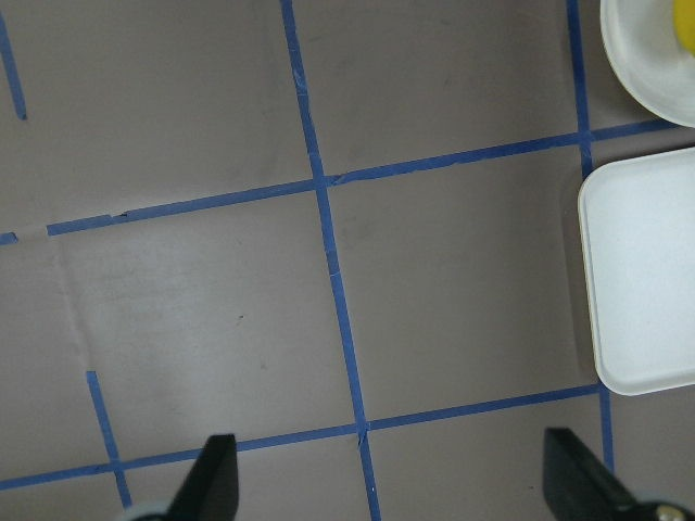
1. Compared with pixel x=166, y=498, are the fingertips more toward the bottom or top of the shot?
Top
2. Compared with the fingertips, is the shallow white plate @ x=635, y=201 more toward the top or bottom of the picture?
Top
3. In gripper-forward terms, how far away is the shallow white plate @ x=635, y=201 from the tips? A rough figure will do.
12 inches
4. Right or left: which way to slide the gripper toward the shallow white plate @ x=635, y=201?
Right
